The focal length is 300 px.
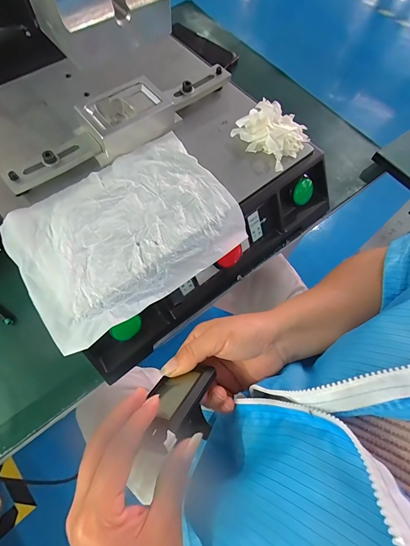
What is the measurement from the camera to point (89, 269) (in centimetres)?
30.7

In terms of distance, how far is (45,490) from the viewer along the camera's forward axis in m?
0.85

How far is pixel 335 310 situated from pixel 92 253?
0.26 m

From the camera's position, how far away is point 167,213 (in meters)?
0.34

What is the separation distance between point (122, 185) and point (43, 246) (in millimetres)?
111

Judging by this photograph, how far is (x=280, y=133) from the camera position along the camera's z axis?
371 millimetres

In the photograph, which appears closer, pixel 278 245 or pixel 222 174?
pixel 222 174

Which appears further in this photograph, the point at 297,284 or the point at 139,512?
the point at 297,284

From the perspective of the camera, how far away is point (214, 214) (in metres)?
0.34

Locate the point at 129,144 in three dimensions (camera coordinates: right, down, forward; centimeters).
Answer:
(-9.3, -15.7, 36.4)

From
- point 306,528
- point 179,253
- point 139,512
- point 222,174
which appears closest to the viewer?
point 306,528

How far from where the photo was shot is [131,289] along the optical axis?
304 millimetres

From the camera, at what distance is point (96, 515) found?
0.580ft

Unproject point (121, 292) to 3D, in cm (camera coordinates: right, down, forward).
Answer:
(-8.4, 1.9, 30.1)

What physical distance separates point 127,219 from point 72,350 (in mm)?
147

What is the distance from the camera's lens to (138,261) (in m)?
0.32

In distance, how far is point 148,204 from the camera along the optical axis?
0.34m

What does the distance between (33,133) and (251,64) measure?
441 millimetres

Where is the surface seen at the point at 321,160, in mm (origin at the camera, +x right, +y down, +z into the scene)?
(156, -150, 398)

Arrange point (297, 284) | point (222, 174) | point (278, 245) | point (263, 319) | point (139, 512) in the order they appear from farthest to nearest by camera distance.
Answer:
point (297, 284)
point (278, 245)
point (222, 174)
point (263, 319)
point (139, 512)

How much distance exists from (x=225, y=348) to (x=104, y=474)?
5.06 inches

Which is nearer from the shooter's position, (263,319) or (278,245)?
(263,319)

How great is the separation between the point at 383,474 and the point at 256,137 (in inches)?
13.90
